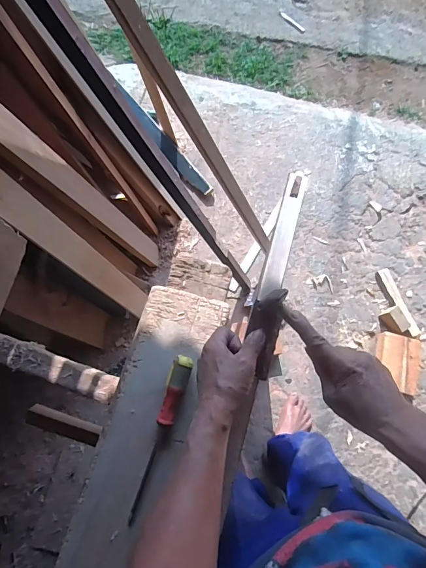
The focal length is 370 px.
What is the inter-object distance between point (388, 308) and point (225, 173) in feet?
2.573

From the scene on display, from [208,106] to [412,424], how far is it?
153.6cm

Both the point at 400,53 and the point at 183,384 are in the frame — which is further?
the point at 400,53

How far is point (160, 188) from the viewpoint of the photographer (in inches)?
48.88

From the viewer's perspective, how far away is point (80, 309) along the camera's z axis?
112.9 centimetres

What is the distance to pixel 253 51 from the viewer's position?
5.979 ft

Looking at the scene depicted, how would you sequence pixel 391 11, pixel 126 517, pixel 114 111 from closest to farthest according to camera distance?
pixel 126 517, pixel 114 111, pixel 391 11

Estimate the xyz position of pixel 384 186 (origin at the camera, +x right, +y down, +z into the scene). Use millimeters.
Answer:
(695, -396, 1492)

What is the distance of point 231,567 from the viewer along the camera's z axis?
0.396 meters

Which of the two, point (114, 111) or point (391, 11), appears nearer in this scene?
point (114, 111)

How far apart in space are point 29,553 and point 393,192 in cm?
175.2

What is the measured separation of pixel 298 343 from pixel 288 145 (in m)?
0.837

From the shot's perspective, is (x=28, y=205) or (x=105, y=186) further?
(x=105, y=186)

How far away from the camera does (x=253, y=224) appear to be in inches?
46.04

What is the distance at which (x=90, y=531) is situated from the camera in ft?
1.685

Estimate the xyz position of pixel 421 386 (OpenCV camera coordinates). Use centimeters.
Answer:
(72.4, 35.8, 128.1)

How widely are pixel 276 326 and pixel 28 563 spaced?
1.096 m

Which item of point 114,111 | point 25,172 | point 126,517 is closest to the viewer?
point 126,517

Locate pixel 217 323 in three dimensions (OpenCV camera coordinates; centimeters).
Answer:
(0.7, 6.5, 60.6)

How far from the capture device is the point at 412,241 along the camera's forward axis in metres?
1.450

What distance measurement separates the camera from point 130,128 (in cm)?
72.1

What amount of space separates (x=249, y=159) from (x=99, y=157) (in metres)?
0.721

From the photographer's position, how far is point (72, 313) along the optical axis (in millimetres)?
1108
